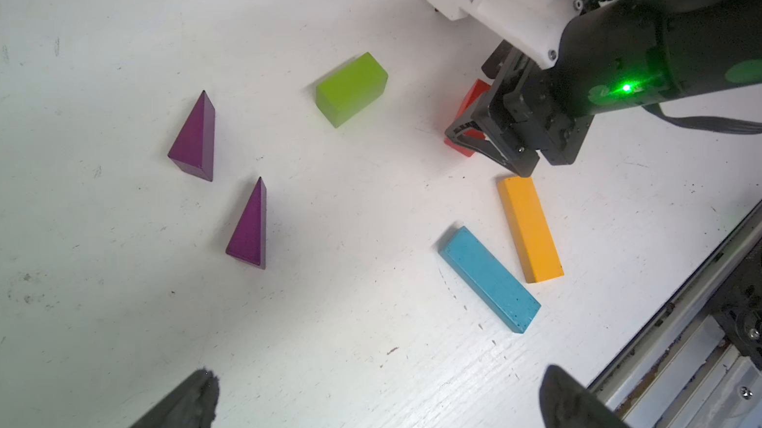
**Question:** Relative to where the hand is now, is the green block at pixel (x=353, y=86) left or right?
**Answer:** Left, as far as I can tell.

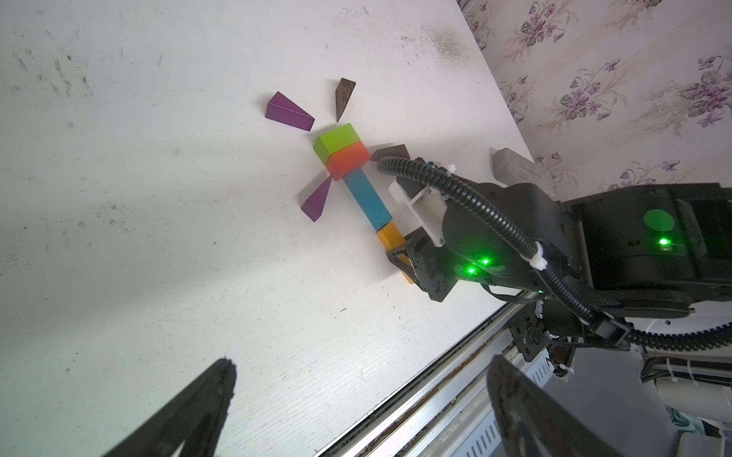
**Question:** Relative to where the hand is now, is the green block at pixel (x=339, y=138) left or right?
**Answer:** Left, as far as I can tell.

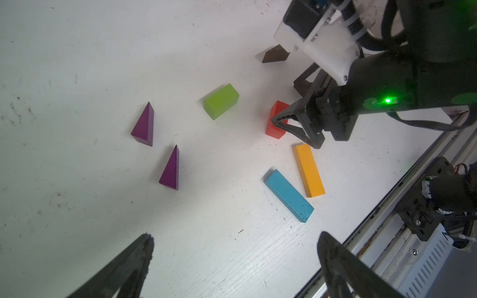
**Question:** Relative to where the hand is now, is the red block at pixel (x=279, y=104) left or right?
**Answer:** Right, as far as I can tell.

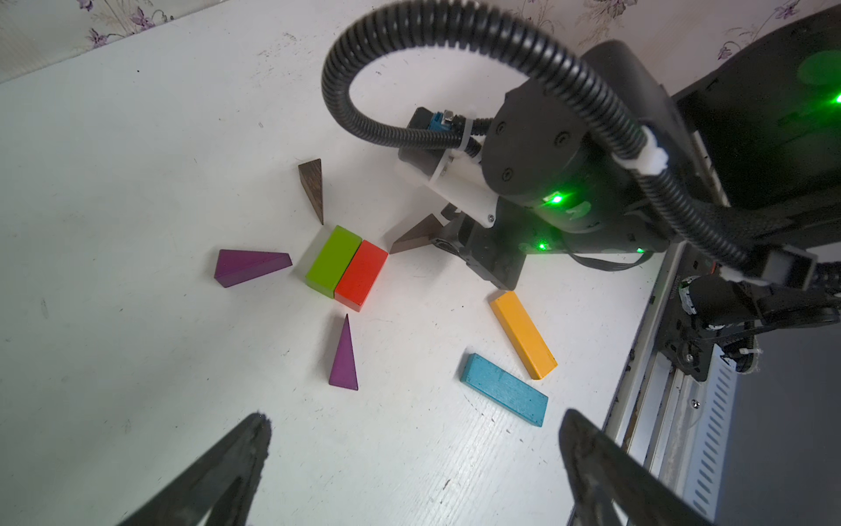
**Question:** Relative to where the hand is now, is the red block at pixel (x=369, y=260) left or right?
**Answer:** Left, as far as I can tell.

